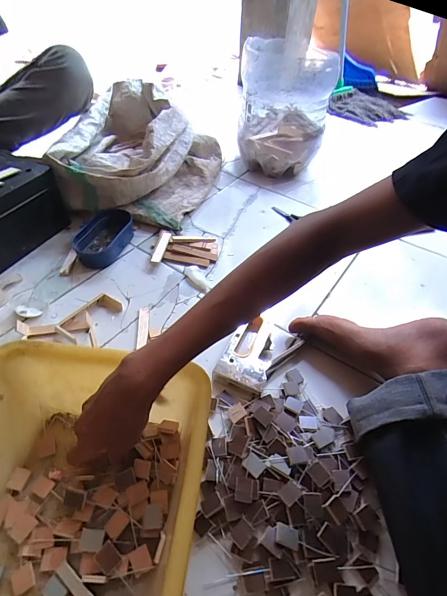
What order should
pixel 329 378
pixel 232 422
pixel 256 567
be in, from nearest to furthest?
pixel 256 567
pixel 232 422
pixel 329 378

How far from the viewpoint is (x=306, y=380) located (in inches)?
20.39

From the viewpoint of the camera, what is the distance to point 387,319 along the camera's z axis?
71.1 centimetres

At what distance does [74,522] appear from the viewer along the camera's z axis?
0.373 meters

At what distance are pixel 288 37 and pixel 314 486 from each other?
5.068 feet

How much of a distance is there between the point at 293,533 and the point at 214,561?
92mm

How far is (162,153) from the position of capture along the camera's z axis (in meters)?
0.731

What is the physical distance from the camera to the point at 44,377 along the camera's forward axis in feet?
1.403

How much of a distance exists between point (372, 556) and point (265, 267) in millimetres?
342

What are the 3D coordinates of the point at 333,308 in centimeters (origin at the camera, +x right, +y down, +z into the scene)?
(24.0, 2.4, 72.2)

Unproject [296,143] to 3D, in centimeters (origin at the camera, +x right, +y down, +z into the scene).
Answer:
(19.5, -41.1, 88.4)

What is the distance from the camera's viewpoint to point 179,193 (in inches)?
32.94

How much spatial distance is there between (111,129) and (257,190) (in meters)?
0.489

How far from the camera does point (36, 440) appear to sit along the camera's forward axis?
1.436 ft

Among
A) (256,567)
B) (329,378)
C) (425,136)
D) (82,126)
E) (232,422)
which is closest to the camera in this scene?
(256,567)

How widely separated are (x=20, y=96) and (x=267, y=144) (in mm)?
591

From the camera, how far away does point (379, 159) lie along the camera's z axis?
133.0 centimetres

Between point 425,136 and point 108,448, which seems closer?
point 108,448

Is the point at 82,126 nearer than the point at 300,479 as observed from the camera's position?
No

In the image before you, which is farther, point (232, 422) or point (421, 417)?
point (232, 422)

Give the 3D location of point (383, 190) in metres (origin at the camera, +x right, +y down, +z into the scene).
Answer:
(0.159, -0.107, 0.330)

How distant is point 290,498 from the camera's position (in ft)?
1.257

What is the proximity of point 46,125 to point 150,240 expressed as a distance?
0.409m
